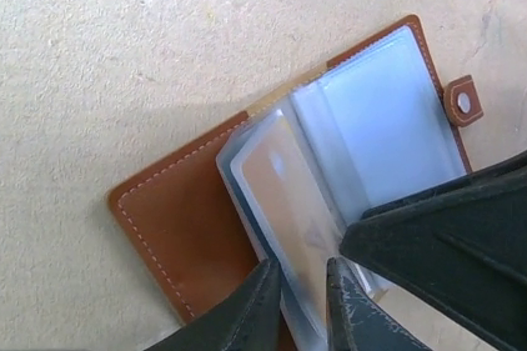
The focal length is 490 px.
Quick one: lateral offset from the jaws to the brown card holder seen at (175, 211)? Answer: left: 4.4 cm
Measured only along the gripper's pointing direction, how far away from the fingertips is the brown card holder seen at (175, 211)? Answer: ~2.5 cm
